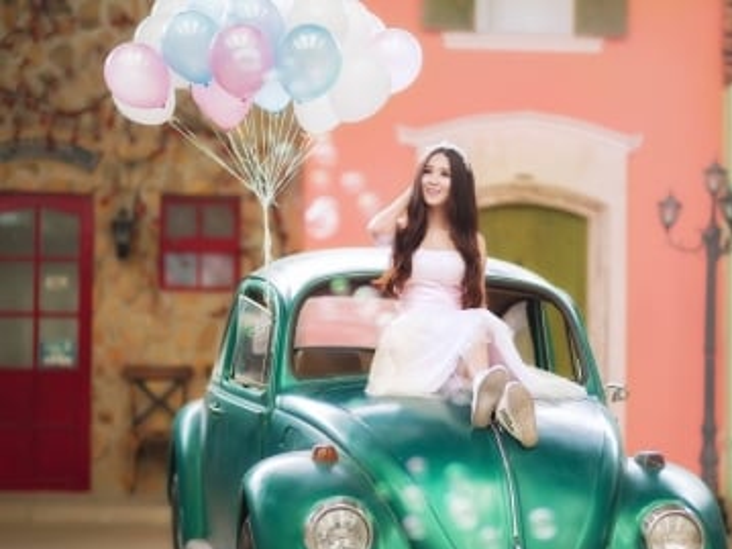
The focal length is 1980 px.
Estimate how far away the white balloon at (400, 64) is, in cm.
1140.6
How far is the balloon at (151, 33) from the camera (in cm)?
1150.0
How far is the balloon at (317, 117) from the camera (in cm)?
1142.2
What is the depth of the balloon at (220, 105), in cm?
1146.9
